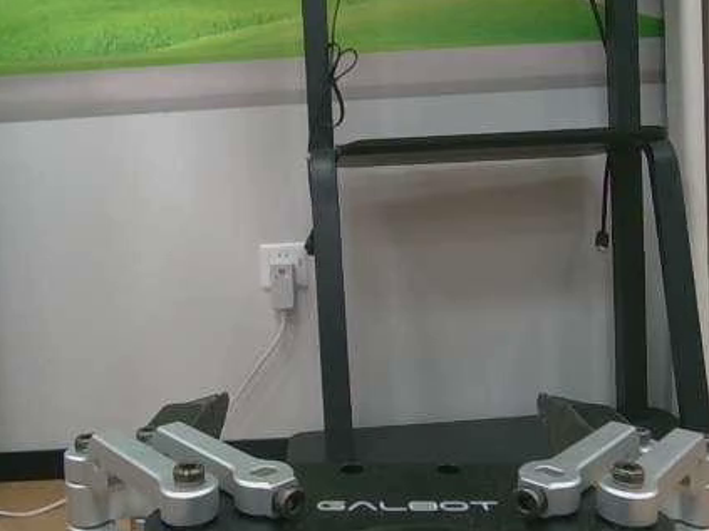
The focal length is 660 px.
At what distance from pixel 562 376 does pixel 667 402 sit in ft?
0.638

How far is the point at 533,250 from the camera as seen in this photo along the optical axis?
1.246 metres

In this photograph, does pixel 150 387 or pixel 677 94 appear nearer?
pixel 677 94

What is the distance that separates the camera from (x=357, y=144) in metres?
0.917

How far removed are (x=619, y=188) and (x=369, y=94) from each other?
1.560 ft

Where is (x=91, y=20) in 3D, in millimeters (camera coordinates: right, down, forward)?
(-486, -452, 1196)

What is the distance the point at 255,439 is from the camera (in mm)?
1267

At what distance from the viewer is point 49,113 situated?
121.1cm

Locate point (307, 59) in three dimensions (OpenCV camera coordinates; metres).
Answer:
(-0.078, -0.339, 1.074)

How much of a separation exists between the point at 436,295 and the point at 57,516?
75.6 cm

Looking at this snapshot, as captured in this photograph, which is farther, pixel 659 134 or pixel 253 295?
pixel 253 295

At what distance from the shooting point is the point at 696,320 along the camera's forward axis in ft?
3.191

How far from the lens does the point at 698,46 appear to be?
1.080 m

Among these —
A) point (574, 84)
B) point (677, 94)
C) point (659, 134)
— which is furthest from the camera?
point (574, 84)

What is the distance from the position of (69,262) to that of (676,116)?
1132mm

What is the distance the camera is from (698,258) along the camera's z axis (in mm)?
1110

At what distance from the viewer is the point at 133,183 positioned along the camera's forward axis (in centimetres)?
122.5

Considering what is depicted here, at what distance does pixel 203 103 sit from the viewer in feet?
3.979

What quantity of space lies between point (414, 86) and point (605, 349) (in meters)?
0.621

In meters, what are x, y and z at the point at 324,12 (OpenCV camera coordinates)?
(-0.050, -0.414, 1.064)

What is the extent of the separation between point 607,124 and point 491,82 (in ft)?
0.764

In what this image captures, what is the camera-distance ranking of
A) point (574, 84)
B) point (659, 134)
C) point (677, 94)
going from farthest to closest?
point (574, 84) → point (677, 94) → point (659, 134)

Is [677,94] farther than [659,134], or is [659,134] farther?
[677,94]
